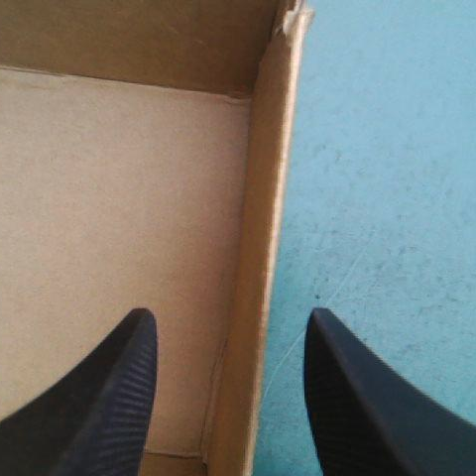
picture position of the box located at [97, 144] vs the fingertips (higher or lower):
Higher.
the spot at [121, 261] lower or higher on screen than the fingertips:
Higher.
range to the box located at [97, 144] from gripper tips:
14.8 centimetres.
